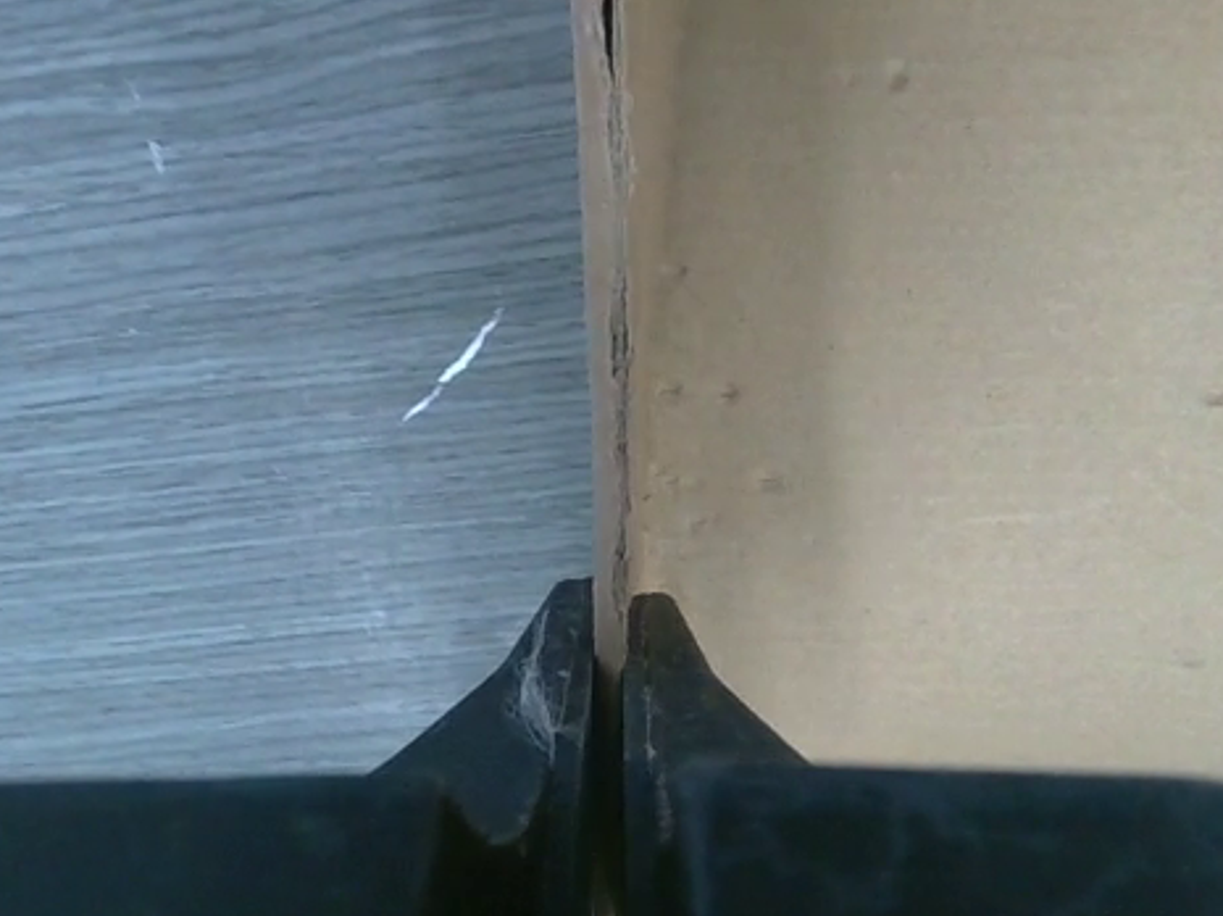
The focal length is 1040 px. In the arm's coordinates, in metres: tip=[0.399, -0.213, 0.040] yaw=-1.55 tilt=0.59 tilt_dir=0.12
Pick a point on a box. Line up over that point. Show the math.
Box: pixel (1019, 172)
Going straight down, the gripper lands at: (611, 536)
Error right in the image ≈ 0.059 m
Error up in the image ≈ 0.060 m
Image right, in the arm's axes = (cos(yaw), sin(yaw)) = (cos(-1.55), sin(-1.55)) = (0.021, -1.000)
Image up, in the arm's axes = (-sin(yaw), cos(yaw)) = (1.000, 0.021)
Move = error right * image right + error up * image up = 0.059 * (0.021, -1.000) + 0.060 * (1.000, 0.021) = (0.061, -0.058) m
Goal = tip + move = (0.399, -0.213) + (0.061, -0.058) = (0.460, -0.271) m
Length of the move = sqrt(0.061^2 + (-0.058)^2) = 0.084 m
Lined up before moving (within 0.02 m)? 0.084 >= 0.02, so no
